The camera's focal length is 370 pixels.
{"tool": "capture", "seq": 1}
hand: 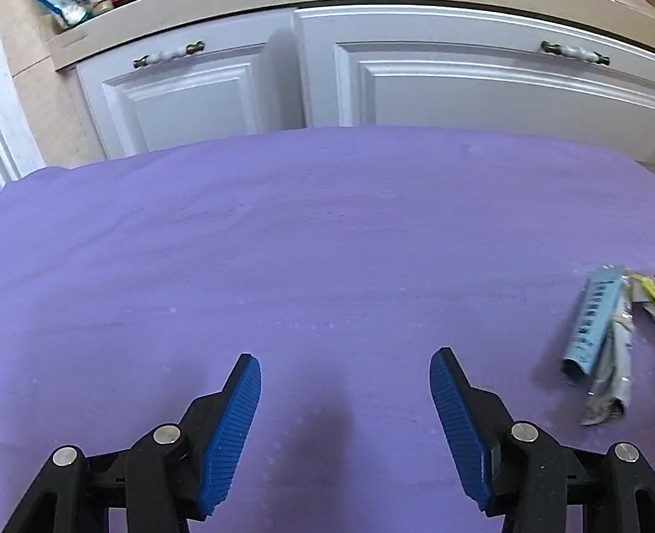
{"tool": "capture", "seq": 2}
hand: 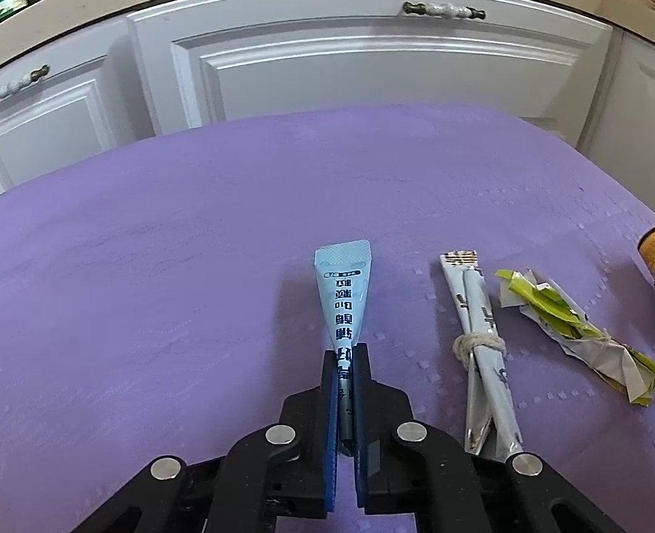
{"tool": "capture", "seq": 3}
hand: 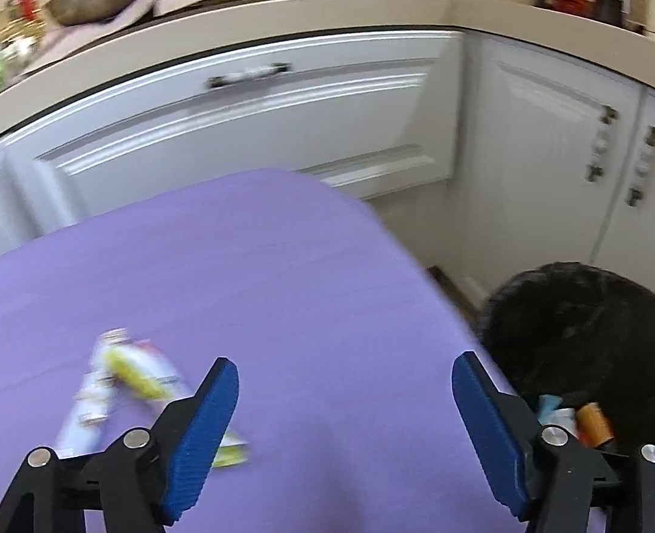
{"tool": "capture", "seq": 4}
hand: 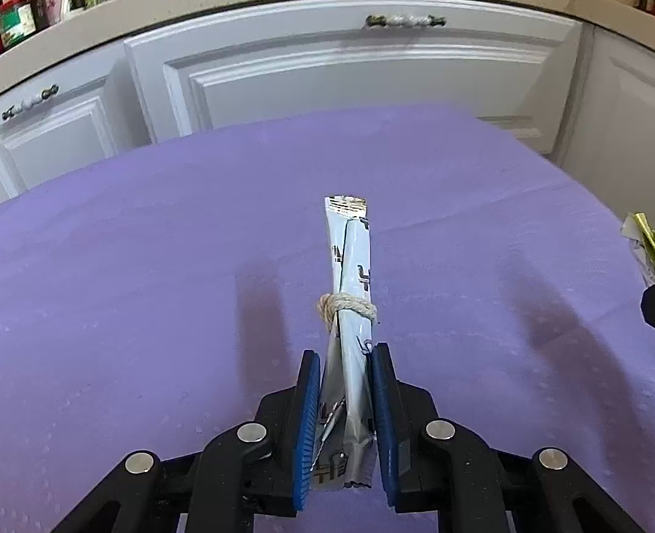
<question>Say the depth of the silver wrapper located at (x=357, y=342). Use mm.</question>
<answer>Maybe 117 millimeters.</answer>
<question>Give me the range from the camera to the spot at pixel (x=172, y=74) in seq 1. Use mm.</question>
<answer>I'd say 481 millimeters.</answer>
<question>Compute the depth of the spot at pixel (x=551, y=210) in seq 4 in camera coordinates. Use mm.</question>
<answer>Approximately 227 millimeters.</answer>
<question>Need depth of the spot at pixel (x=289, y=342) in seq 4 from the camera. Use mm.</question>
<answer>Around 172 millimeters.</answer>
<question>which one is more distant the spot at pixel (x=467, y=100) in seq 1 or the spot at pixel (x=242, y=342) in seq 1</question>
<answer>The more distant is the spot at pixel (x=467, y=100) in seq 1.</answer>
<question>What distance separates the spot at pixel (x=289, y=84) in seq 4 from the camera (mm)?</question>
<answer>I'd estimate 486 millimeters.</answer>
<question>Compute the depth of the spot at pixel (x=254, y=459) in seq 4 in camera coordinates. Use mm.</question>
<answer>The camera is 72 millimeters from the spot at pixel (x=254, y=459) in seq 4.</answer>
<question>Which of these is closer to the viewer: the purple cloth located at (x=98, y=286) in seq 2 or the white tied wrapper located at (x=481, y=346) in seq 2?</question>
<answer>The white tied wrapper is closer to the camera.</answer>
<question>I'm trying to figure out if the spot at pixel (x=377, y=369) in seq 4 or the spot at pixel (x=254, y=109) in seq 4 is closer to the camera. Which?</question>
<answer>The spot at pixel (x=377, y=369) in seq 4 is closer.</answer>
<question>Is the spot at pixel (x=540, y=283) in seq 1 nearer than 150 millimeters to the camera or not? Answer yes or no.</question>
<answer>no</answer>
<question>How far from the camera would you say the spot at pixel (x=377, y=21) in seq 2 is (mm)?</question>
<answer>Its depth is about 394 millimeters.</answer>
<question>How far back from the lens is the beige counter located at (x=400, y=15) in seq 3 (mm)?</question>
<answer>It's 515 millimeters away.</answer>
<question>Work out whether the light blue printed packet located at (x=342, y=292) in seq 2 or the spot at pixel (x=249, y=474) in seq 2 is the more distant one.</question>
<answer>It would be the light blue printed packet located at (x=342, y=292) in seq 2.</answer>
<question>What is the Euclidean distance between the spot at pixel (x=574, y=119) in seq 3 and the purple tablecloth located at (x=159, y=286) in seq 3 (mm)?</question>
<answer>574 millimeters</answer>
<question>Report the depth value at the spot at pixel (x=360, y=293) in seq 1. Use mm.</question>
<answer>The depth is 193 millimeters.</answer>
